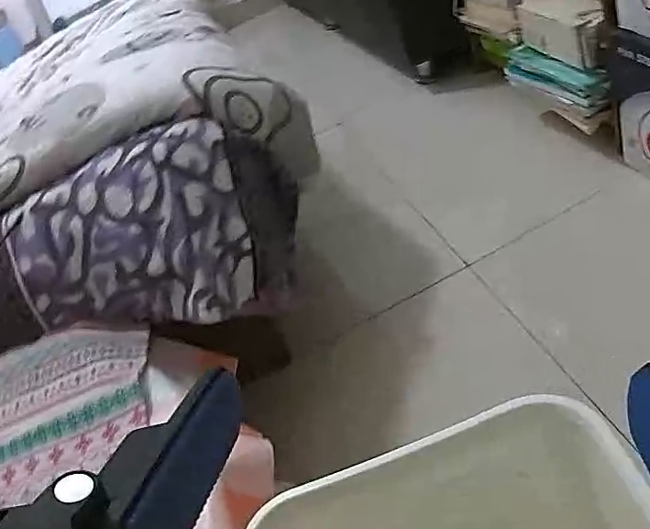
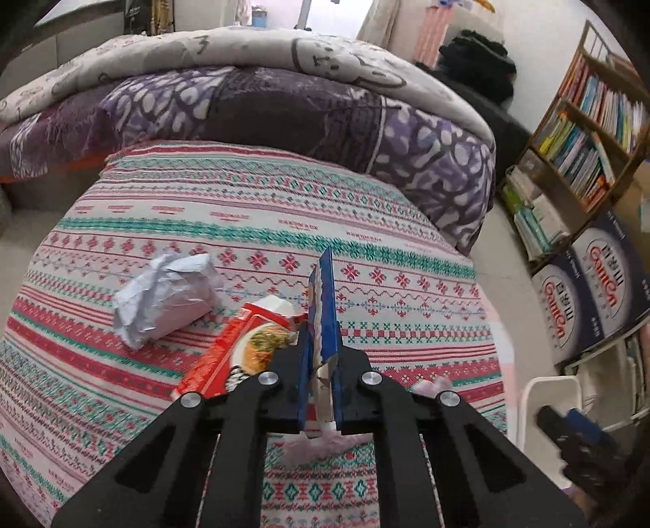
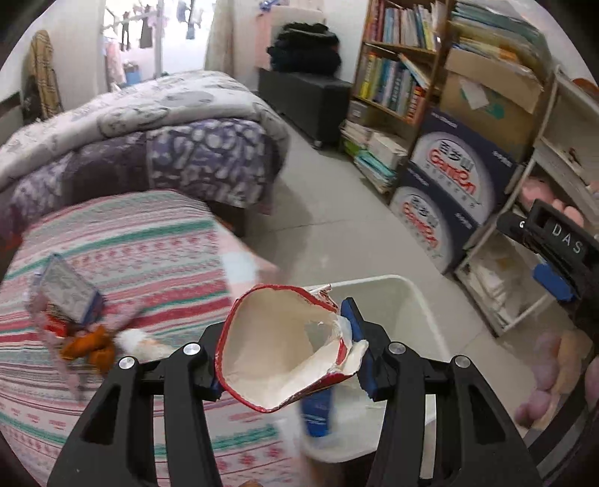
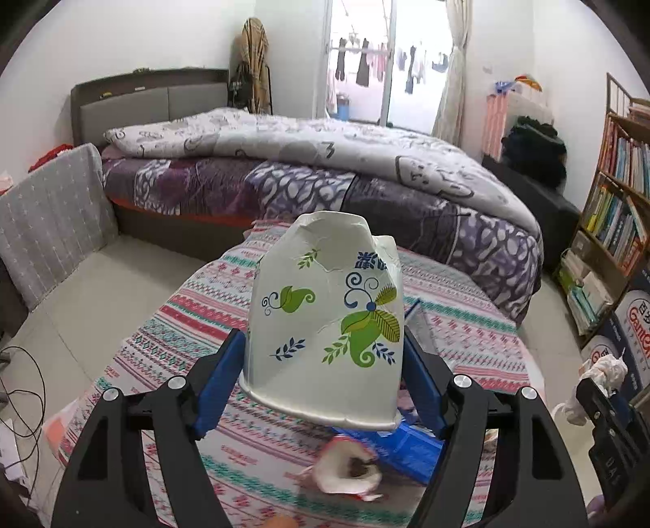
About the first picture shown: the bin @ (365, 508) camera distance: 32.8 cm
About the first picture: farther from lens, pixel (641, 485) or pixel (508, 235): pixel (508, 235)
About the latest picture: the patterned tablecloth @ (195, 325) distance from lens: 32.5 cm
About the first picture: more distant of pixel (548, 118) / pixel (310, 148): pixel (548, 118)
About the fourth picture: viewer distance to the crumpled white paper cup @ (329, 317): 9.8 cm
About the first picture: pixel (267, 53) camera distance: 188.4 cm
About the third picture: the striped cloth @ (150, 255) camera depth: 30.1 cm
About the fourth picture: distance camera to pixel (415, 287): 41.4 cm
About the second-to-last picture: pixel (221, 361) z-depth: 7.1 cm
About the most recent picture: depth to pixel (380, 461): 15.8 cm
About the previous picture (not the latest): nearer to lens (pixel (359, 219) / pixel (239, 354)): pixel (239, 354)
